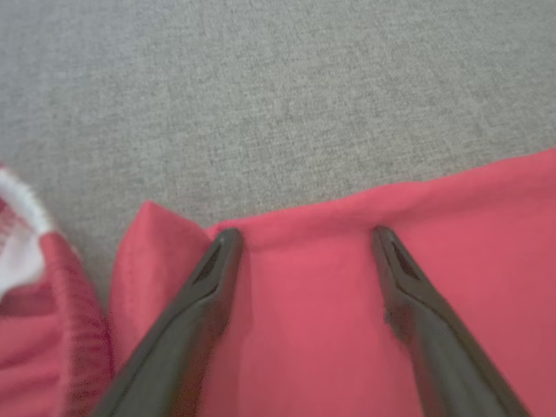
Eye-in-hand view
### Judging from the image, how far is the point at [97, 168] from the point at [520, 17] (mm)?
around 183mm

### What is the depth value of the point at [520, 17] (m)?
around 0.138m

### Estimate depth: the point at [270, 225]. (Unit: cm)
around 10.1cm

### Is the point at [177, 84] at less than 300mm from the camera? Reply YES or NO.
YES

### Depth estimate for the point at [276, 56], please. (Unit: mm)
around 127mm

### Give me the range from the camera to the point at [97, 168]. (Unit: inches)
around 4.3in

